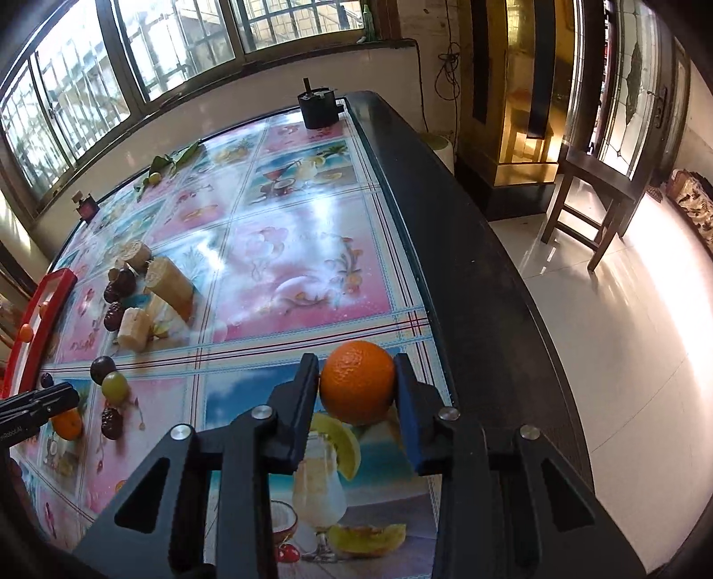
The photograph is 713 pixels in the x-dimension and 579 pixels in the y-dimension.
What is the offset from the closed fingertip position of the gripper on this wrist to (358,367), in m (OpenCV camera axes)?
(0.001, -0.008, -0.026)

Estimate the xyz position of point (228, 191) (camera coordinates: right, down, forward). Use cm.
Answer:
(-14.7, -12.1, 28.6)

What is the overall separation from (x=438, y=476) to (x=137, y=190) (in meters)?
0.638

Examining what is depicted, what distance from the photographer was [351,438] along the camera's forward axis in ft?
0.391

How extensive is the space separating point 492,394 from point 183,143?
143.7 cm

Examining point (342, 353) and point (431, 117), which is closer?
point (342, 353)

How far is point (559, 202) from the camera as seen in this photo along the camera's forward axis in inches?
36.21

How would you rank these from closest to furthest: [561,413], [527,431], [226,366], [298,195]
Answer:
[527,431] < [561,413] < [226,366] < [298,195]

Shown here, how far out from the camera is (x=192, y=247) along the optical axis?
9.15 inches

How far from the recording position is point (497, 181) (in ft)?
3.510

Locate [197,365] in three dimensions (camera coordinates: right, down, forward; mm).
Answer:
(-102, 48, 155)

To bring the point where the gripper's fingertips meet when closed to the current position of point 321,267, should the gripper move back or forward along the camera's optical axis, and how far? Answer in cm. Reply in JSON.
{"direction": "forward", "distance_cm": 5.7}

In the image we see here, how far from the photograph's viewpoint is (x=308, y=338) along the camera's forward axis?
15.6 cm

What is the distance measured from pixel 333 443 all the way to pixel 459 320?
0.093 metres

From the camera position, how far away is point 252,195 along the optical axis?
0.871 feet

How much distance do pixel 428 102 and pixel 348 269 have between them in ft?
4.175

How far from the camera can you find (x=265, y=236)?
21.8 cm

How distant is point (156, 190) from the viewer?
36.2 centimetres

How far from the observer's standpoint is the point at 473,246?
0.568ft

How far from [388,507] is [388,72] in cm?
133.1

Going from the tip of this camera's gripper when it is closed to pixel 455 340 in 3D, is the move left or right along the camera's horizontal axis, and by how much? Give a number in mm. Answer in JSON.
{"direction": "right", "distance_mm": 53}

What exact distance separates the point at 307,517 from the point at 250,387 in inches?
3.10

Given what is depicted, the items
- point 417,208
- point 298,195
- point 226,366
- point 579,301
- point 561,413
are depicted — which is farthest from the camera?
point 579,301

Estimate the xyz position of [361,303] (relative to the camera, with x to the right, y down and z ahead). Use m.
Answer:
(0.005, 0.006, 0.164)

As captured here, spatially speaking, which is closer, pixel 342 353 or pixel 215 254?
pixel 342 353

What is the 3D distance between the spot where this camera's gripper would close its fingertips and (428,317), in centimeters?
5.2

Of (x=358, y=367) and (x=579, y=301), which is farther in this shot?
(x=579, y=301)
